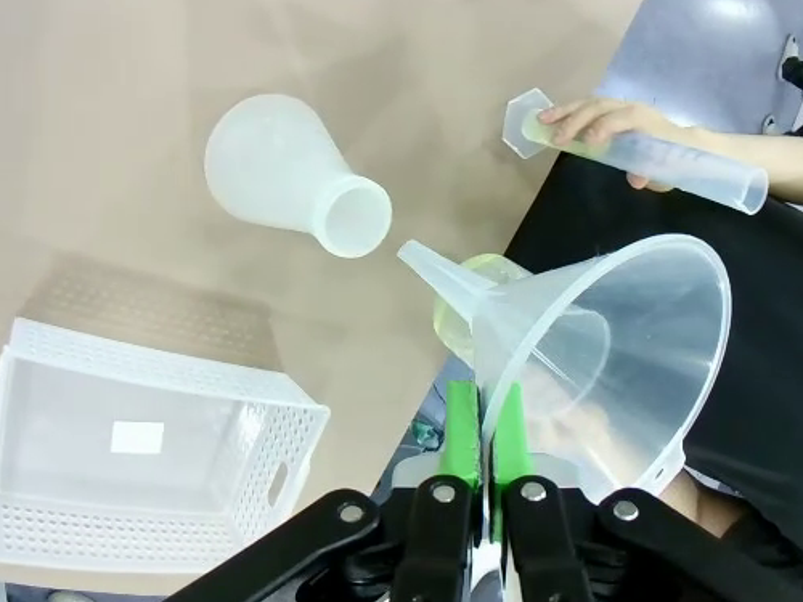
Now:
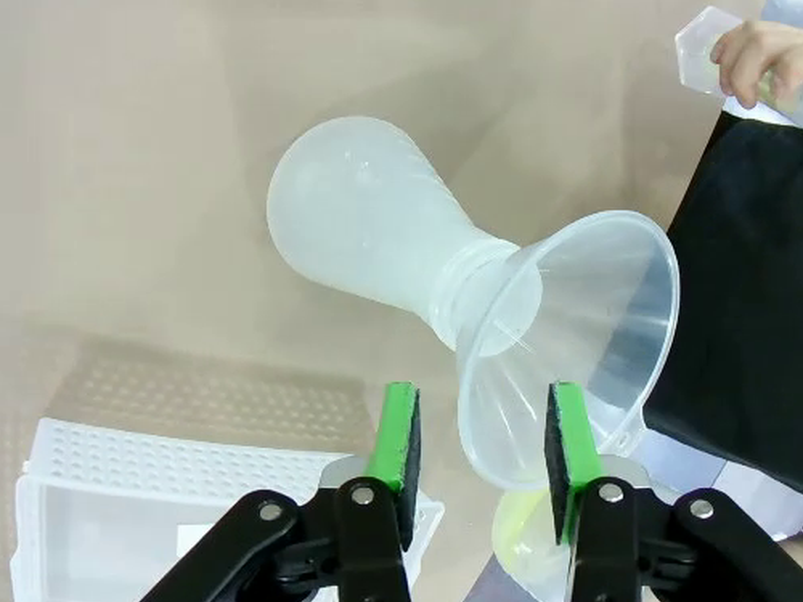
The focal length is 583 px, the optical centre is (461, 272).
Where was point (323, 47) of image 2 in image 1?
[256, 41]
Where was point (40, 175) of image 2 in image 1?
[39, 123]
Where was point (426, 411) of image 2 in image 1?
[320, 338]
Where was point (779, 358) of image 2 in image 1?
hidden
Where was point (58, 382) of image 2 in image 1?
[33, 289]
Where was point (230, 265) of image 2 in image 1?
[174, 202]
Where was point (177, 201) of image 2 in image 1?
[139, 150]
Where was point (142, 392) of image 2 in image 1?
[97, 301]
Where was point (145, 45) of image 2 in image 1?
[127, 31]
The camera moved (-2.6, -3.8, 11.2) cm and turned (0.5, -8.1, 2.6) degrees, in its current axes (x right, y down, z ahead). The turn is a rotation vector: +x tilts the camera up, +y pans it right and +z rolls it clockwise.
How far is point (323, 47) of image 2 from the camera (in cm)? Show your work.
Match in image 1: (256, 41)
Lens distortion: too large to triangulate
Depth by eye ~ 31.2 cm
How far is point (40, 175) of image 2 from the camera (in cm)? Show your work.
Match in image 1: (39, 123)
Lens distortion: too large to triangulate
Depth by eye ~ 25.2 cm
